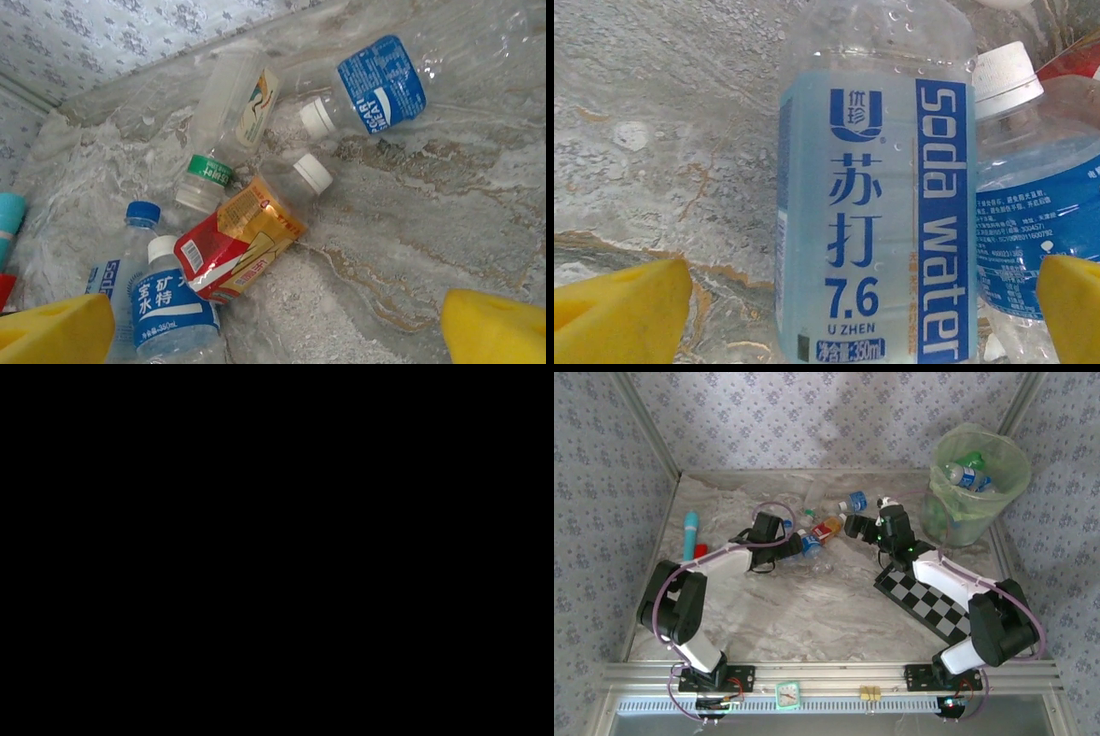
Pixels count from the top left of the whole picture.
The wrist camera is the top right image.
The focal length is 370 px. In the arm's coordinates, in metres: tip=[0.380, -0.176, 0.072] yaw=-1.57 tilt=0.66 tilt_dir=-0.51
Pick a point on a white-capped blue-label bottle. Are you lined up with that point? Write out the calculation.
White-capped blue-label bottle: pixel (1048, 205)
Spot straight below the gripper: (862, 277)
Error right in the picture: about 0.056 m
Error up in the picture: about 0.017 m
Picture right, in the arm's axes = (cos(yaw), sin(yaw)) = (cos(-1.57), sin(-1.57)) = (0.001, -1.000)
Picture up, in the arm's axes = (-sin(yaw), cos(yaw)) = (1.000, 0.001)
Move = error right * picture right + error up * picture up = 0.056 * (0.001, -1.000) + 0.017 * (1.000, 0.001) = (0.017, -0.056) m
Goal = tip + move = (0.380, -0.176) + (0.017, -0.056) = (0.397, -0.232) m
Distance to move = sqrt(0.017^2 + (-0.056)^2) = 0.059 m
Lined up (within 0.02 m)? 0.059 >= 0.02, so no
